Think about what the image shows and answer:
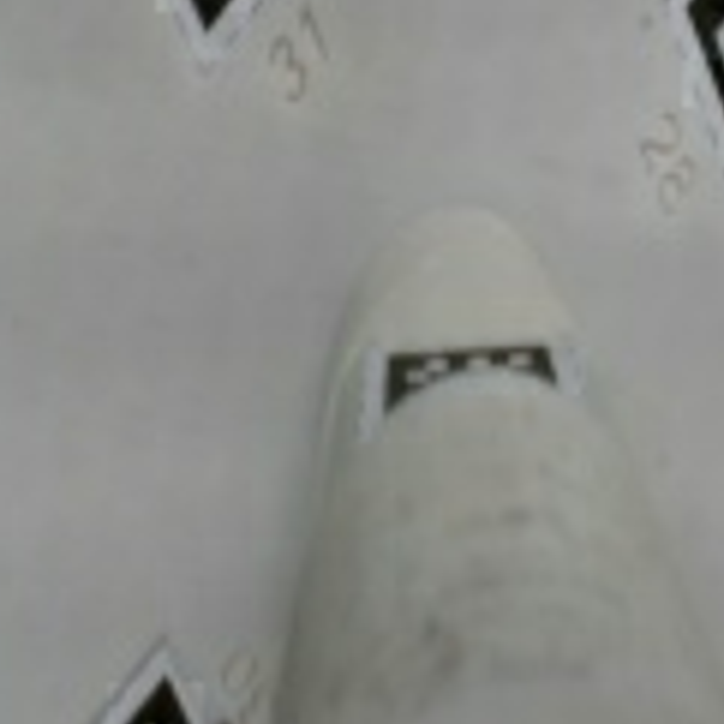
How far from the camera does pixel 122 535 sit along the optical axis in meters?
0.161

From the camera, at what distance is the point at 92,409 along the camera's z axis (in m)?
0.158

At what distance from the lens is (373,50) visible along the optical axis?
5.92 inches

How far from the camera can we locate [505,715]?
0.061 m

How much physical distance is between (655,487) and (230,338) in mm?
73

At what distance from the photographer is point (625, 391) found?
15.6cm

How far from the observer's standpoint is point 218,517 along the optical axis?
6.30 inches

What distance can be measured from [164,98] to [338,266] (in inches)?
1.21

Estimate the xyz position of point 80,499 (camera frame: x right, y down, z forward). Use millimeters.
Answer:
(-46, 13, 160)

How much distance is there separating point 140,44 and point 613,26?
0.075 m

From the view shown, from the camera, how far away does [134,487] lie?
0.160 metres

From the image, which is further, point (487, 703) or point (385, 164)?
point (385, 164)

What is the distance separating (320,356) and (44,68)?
49mm

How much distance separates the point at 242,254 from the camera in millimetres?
155

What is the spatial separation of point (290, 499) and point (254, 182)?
3.0cm

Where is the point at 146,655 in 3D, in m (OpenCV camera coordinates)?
(-0.036, 0.028, 0.163)

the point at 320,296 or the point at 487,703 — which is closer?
the point at 487,703

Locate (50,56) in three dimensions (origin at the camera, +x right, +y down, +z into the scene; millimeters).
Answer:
(-48, -27, 152)

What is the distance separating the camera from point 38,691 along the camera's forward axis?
0.538 feet

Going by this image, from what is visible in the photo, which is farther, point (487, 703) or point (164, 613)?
point (164, 613)
